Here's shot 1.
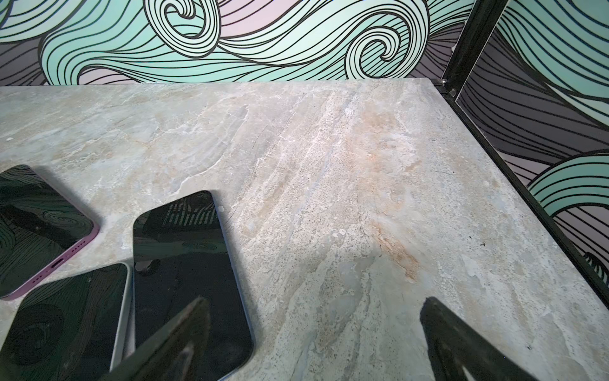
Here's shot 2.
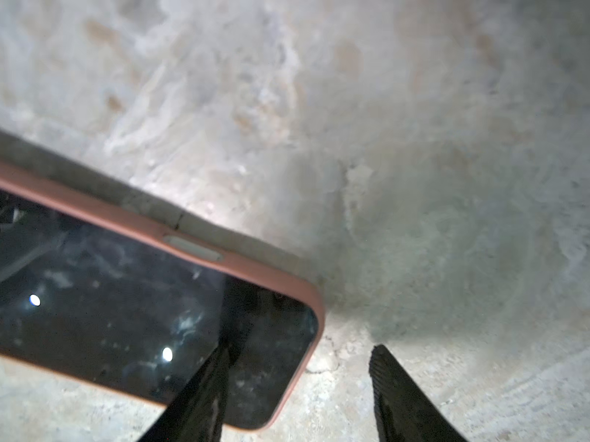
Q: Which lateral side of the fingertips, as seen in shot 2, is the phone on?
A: Left
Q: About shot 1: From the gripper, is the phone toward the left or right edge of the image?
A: Left
